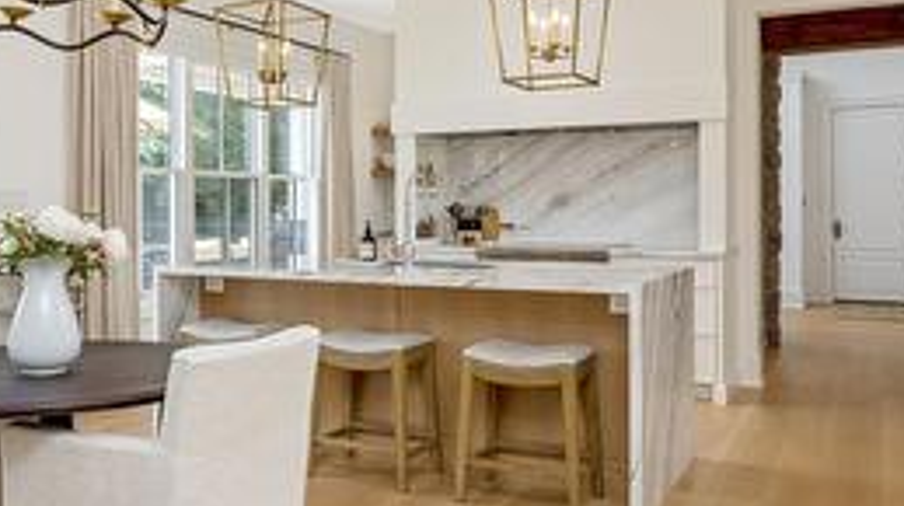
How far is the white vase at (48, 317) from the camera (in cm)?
240.0
